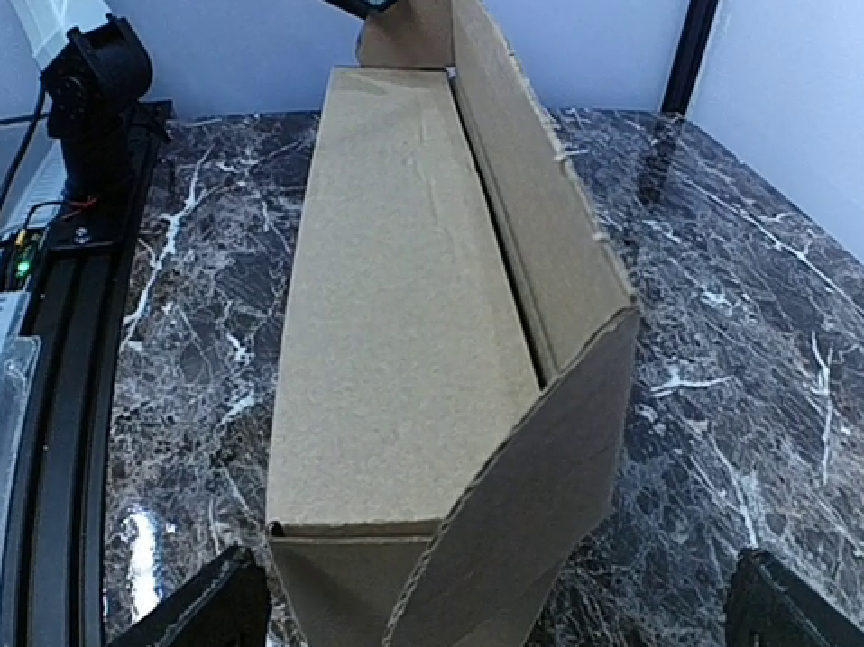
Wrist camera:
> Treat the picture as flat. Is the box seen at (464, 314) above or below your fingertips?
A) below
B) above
B) above
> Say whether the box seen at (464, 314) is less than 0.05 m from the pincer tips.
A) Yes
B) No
B) No
